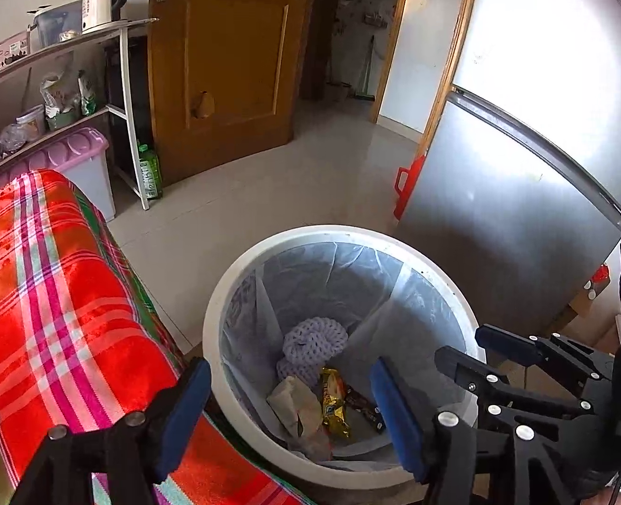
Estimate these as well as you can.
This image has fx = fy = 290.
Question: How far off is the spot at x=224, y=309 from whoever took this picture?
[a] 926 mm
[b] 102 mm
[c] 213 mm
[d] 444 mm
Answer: [c]

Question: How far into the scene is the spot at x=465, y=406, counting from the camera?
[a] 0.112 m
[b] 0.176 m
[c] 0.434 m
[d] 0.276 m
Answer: [b]

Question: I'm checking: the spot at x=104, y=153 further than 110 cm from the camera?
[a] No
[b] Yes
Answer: [a]

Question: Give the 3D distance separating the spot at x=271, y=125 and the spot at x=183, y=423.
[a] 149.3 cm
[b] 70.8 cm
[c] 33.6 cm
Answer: [a]

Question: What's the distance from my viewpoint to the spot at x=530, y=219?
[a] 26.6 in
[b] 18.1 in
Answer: [b]

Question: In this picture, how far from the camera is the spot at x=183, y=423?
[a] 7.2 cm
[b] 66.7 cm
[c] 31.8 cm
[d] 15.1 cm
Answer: [a]

